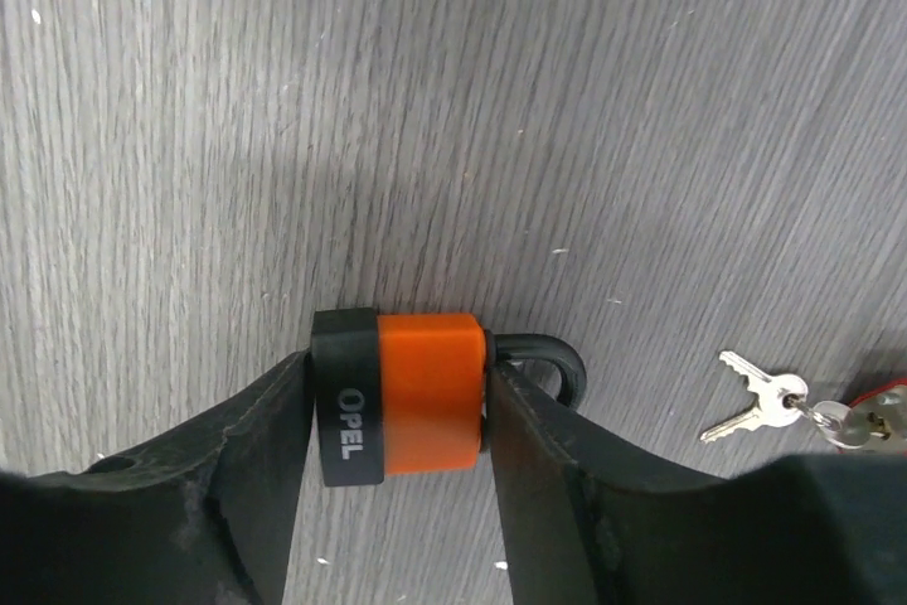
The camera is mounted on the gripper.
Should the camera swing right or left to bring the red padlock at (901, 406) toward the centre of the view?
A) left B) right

B

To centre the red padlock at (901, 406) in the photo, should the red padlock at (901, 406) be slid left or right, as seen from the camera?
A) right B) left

B

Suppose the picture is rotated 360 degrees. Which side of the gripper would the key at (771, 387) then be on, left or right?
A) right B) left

A

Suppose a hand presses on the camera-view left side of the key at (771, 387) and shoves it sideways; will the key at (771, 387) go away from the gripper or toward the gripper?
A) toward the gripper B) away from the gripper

B

